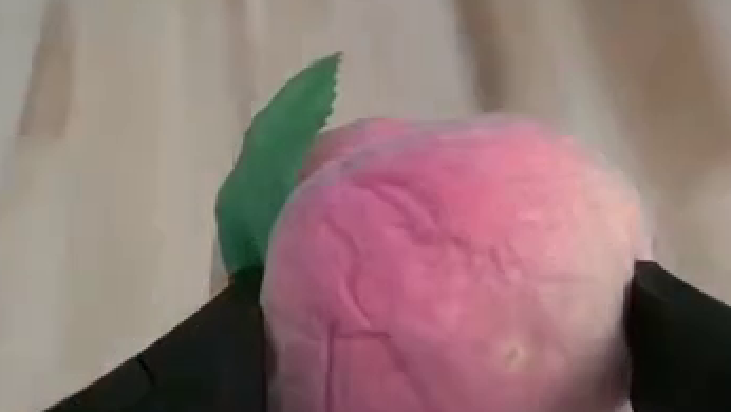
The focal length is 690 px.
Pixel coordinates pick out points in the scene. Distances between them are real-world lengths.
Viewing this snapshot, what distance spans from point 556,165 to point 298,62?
0.205 metres

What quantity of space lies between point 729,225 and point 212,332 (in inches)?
7.27

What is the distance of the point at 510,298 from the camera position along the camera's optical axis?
0.284 feet

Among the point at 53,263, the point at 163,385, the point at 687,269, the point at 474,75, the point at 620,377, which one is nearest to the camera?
the point at 163,385

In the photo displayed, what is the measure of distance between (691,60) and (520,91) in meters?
0.059

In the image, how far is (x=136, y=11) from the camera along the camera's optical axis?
33.0 centimetres

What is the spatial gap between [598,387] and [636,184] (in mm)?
149

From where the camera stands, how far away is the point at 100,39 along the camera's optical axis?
0.331m

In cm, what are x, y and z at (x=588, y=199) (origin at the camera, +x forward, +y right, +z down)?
(9.6, 3.1, -0.1)

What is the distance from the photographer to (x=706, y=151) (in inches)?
8.63

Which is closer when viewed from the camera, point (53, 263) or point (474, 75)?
point (474, 75)

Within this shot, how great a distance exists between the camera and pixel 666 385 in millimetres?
82

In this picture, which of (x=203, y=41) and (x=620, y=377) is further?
(x=203, y=41)

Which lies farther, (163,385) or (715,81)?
(715,81)

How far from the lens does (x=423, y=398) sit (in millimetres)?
84

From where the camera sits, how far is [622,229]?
0.319 feet

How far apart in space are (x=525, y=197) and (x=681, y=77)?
0.169 metres

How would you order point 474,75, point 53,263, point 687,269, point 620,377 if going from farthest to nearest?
point 53,263
point 474,75
point 687,269
point 620,377

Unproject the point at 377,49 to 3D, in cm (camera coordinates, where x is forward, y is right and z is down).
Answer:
(27.6, 0.5, -6.4)

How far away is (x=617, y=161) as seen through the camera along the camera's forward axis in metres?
0.228

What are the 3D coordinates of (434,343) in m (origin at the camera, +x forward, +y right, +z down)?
(0.085, 0.008, 0.017)

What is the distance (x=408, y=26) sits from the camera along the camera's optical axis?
0.899 ft
